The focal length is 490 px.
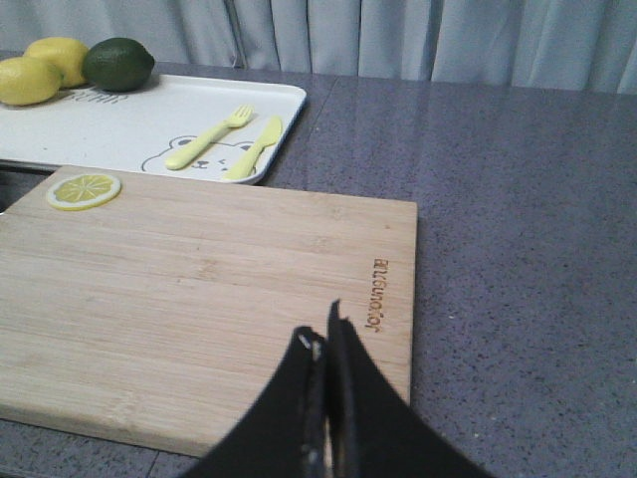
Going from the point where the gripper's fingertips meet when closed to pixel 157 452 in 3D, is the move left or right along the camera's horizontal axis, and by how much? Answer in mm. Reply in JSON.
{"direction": "left", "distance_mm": 83}

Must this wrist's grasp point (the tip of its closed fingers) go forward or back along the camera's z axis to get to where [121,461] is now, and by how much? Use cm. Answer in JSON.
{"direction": "forward", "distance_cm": 13.3}

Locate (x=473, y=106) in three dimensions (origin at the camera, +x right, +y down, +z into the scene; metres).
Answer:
(0.209, -0.160, 0.651)

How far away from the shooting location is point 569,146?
1.813ft

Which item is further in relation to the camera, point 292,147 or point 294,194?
point 292,147

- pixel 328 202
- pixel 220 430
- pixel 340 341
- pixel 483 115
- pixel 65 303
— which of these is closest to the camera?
pixel 340 341

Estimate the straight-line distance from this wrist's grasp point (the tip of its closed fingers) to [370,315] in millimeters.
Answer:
196

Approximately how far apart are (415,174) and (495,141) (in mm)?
130

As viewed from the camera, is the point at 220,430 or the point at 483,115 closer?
the point at 220,430

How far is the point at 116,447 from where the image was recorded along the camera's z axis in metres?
0.255

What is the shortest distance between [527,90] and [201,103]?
0.452 m

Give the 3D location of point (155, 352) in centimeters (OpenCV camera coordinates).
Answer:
(-9.2, 7.2, 28.4)

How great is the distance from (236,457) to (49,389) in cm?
24.4

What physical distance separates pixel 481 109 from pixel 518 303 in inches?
14.63

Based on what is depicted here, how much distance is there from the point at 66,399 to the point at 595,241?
0.395 m

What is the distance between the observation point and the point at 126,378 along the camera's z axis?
0.269 m

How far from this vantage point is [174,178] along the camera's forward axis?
448 millimetres

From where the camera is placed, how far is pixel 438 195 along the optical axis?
1.512ft

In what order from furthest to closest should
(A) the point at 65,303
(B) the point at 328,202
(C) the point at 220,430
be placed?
(B) the point at 328,202 > (A) the point at 65,303 > (C) the point at 220,430

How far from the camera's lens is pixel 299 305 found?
12.41 inches

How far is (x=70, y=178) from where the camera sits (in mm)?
439

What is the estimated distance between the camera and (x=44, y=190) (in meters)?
0.429

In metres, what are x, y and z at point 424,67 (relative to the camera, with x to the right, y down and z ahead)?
(0.160, -0.235, 0.722)

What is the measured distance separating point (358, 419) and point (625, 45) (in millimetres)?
753

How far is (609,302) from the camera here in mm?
344

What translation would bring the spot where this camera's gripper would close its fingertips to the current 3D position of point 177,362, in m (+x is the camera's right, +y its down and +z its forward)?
(-0.081, 0.044, 0.161)

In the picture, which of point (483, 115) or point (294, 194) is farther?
point (483, 115)
